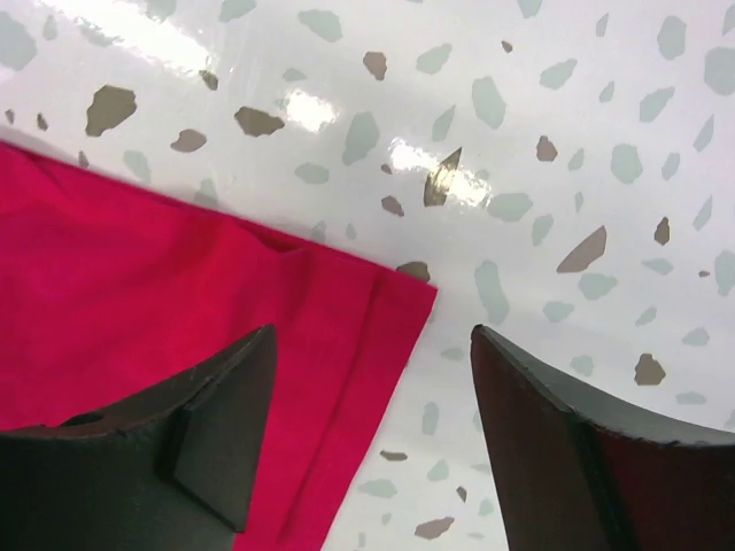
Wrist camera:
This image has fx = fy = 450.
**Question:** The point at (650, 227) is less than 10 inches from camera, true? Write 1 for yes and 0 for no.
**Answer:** 1

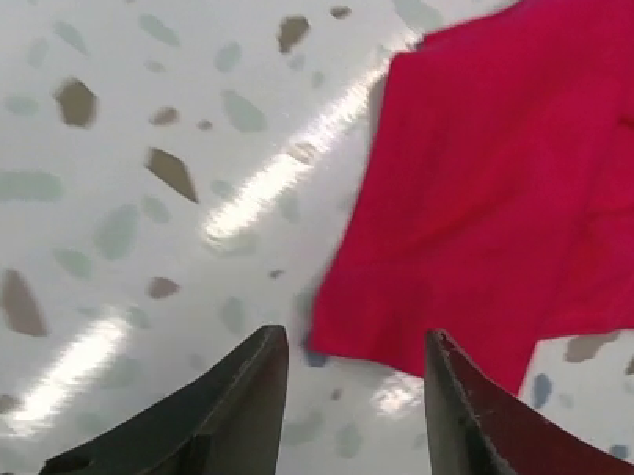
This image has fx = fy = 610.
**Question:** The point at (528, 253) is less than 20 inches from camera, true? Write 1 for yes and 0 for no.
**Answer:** 1

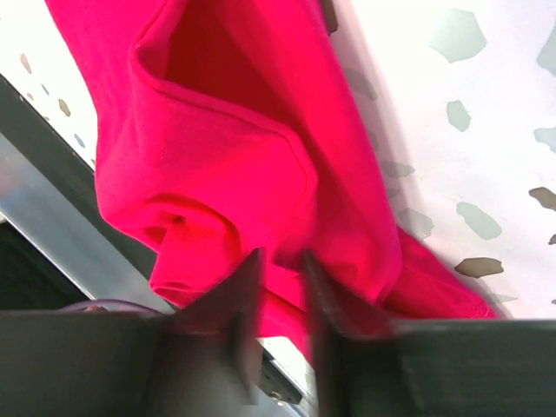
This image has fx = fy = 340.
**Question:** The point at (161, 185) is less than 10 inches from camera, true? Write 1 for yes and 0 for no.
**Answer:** 1

